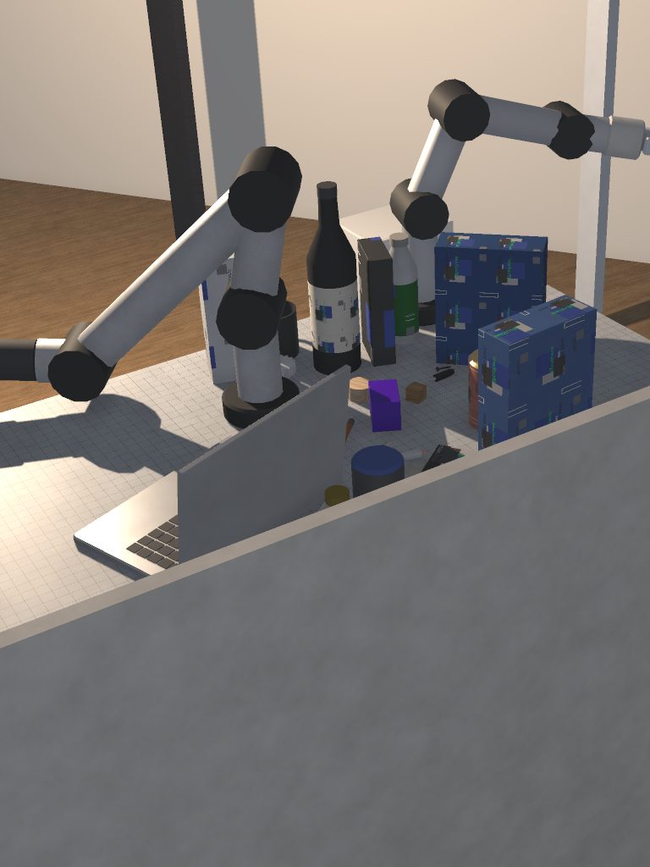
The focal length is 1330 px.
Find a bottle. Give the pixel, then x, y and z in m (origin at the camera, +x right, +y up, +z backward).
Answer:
(404, 290), at (0.127, 0.227, -2.115)

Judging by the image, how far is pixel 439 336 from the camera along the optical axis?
6.813 feet

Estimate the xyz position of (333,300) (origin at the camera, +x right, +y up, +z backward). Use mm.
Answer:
(14, 201, -2020)

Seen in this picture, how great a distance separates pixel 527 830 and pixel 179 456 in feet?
2.31

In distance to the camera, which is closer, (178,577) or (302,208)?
(178,577)

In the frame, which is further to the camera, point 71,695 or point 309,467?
point 309,467

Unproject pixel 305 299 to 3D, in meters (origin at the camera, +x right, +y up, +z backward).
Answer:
(-0.065, 0.441, -4.363)

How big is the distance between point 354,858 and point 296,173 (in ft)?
2.96

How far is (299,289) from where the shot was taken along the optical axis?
4.43 metres

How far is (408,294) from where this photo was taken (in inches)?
83.47

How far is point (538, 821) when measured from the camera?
63.41 inches

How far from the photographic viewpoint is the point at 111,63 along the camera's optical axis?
5.00 meters

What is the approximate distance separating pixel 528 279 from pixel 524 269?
0.058ft

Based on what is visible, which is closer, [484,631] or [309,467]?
[484,631]

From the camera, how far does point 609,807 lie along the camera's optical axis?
5.508 feet

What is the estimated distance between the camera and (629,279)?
14.259 feet

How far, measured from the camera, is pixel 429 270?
2186 mm

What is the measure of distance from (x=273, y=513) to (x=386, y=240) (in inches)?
83.94
